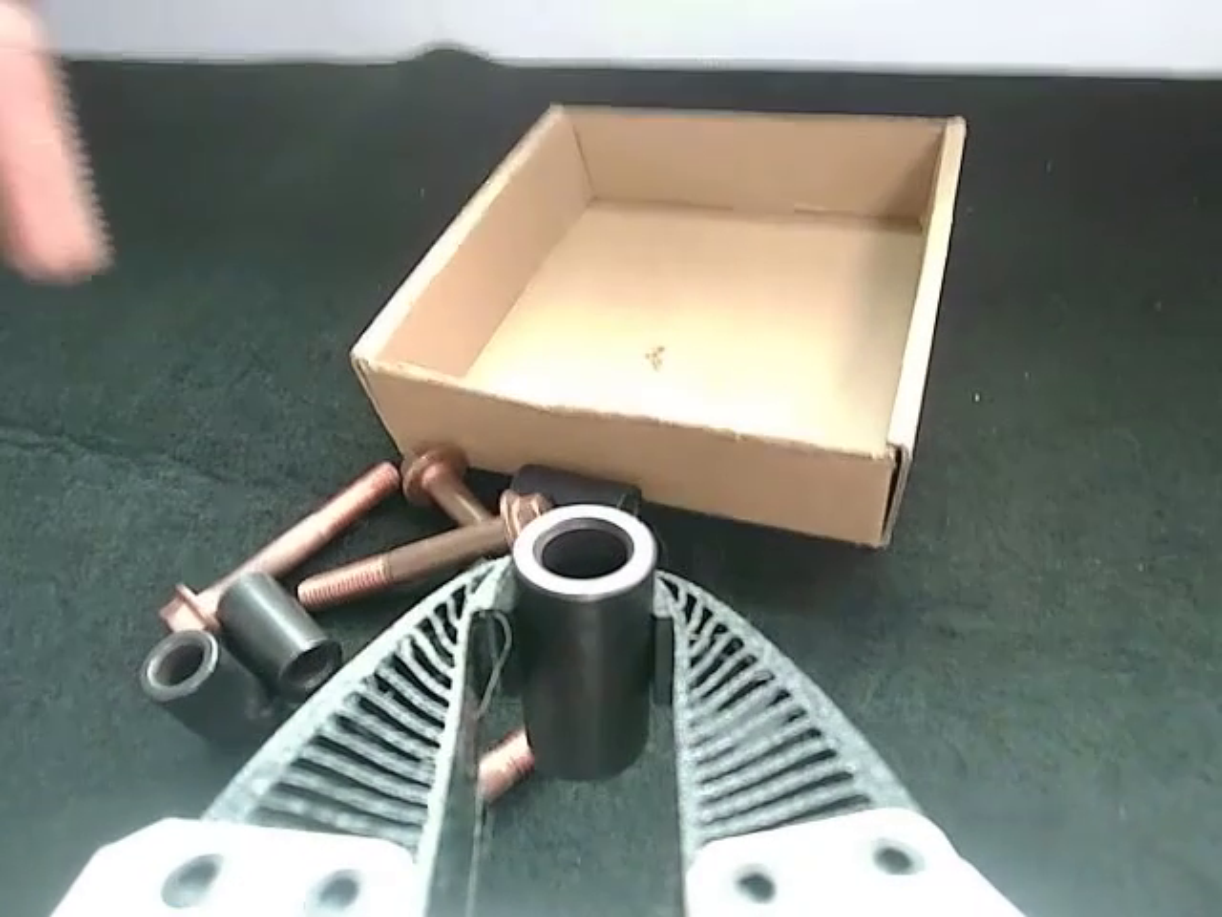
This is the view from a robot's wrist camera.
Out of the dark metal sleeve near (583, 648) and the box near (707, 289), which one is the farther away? the box
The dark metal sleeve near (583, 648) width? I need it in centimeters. approx. 1.9 cm
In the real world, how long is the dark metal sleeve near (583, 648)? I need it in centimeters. approx. 4.2 cm
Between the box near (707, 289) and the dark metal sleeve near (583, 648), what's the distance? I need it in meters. approx. 0.228 m
